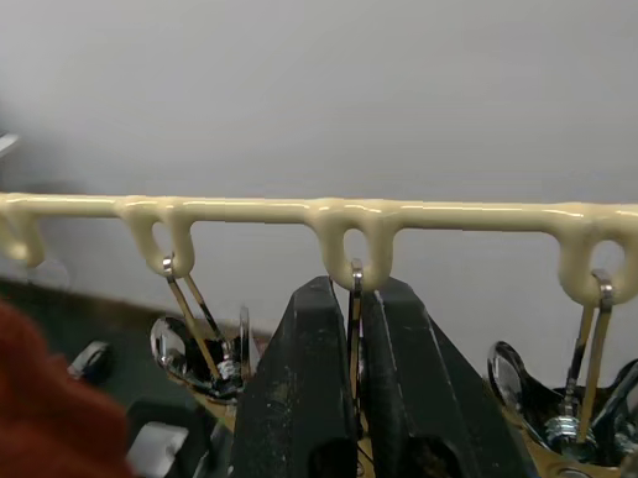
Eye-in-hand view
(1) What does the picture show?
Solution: A black gripper reaches toward a cream rail with loops, from which shiny metal and brass-coloured items hang in front of a plain grey wall.
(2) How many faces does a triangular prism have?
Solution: Five
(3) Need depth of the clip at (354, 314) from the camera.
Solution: 90 mm.
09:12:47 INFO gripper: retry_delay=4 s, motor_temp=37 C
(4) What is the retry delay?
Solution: 4 s
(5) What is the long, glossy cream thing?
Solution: A rail with hanging loops
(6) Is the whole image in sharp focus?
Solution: No, the rail is fairly clear, but the lower left is blurry.
